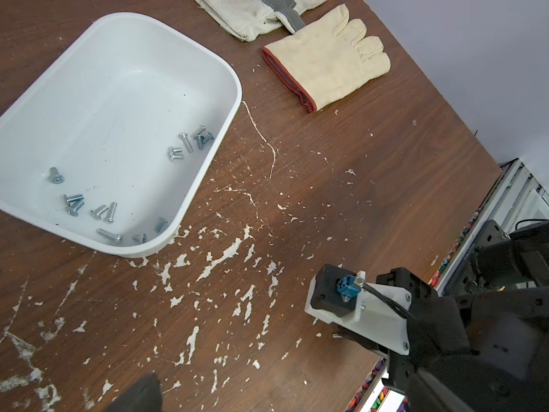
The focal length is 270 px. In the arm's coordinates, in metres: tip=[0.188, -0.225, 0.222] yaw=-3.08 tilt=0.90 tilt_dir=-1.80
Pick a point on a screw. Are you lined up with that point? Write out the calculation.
Screw: at (107, 234)
Spot straight below the gripper: (214, 362)
Offset right in the image ≈ -0.119 m
Offset up in the image ≈ 0.115 m
Image right, in the arm's axes = (cos(yaw), sin(yaw)) = (cos(-3.08), sin(-3.08)) = (-0.998, -0.062)
Image up, in the arm's axes = (-sin(yaw), cos(yaw)) = (0.062, -0.998)
Move = offset right × image right + offset up × image up = -0.119 × (-0.998, -0.062) + 0.115 × (0.062, -0.998) = (0.126, -0.107) m
Target = tip + move = (0.188, -0.225) + (0.126, -0.107) = (0.314, -0.332) m
Length of the move = √(0.126² + (-0.107)²) = 0.165 m
Lined up (within 0.02 m)? 0.165 ≥ 0.02, so no
